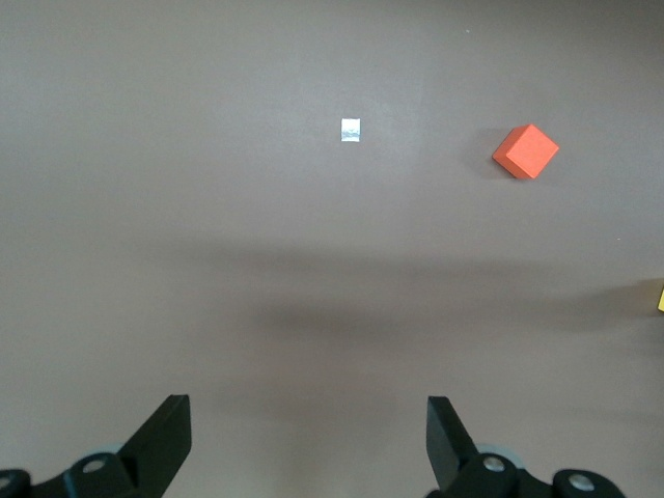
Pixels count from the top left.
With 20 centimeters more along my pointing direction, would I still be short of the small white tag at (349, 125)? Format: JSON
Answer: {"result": true}
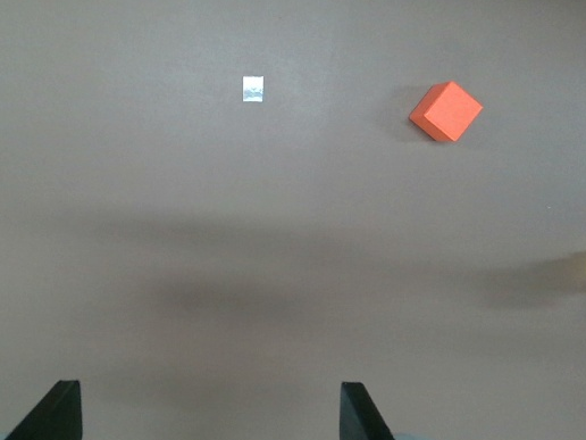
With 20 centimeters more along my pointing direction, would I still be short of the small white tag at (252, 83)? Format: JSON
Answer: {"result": true}
